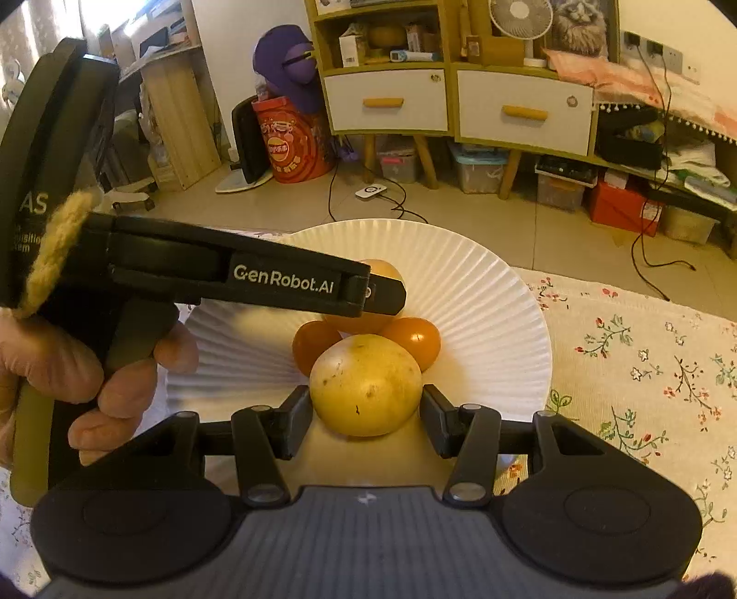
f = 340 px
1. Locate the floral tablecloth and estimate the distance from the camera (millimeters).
(645, 369), 163 mm
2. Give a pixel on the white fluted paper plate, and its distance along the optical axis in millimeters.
(484, 299), 192 mm
